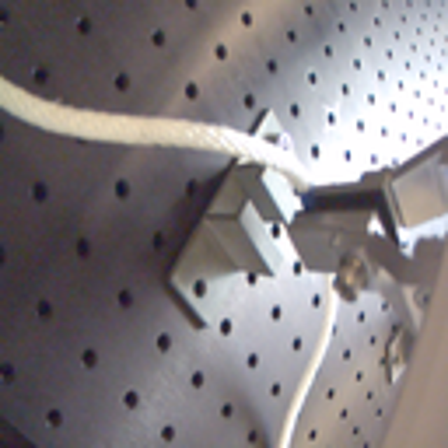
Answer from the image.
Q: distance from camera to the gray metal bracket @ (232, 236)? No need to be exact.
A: 168 mm
